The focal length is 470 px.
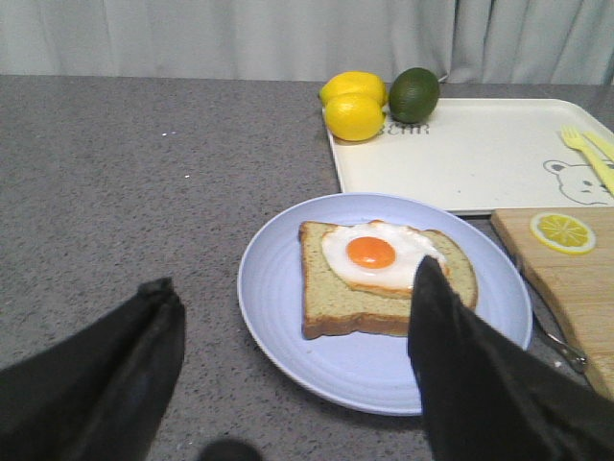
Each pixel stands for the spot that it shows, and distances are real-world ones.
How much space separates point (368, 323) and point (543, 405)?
11.47 inches

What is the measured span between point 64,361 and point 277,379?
0.908 feet

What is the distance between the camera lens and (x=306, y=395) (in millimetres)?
325

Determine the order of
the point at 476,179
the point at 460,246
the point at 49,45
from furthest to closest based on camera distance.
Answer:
the point at 49,45
the point at 476,179
the point at 460,246

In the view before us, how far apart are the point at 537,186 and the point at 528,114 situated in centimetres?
19.4

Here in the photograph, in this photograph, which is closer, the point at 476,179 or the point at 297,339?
the point at 297,339

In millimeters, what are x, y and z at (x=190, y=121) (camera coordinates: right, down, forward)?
(-158, -118, 635)

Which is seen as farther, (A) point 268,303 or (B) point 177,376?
(A) point 268,303

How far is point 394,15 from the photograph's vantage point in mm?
715

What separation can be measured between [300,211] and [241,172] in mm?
129

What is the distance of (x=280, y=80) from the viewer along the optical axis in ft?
2.496

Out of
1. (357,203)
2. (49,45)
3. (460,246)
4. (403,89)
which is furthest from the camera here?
(49,45)

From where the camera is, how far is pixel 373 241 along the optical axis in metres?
0.398

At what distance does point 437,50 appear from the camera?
74.6cm

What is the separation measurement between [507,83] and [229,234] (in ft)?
1.900

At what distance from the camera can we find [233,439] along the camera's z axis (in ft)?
0.978

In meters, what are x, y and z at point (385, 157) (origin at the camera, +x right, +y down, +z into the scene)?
(0.094, -0.064, 0.574)

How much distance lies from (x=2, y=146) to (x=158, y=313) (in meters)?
0.584

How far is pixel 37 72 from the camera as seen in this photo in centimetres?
72.9

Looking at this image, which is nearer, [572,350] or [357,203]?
[572,350]

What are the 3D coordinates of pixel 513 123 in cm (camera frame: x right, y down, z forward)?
(28.8, -12.0, 66.2)

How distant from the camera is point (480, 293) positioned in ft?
1.287

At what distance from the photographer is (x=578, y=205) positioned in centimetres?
51.0
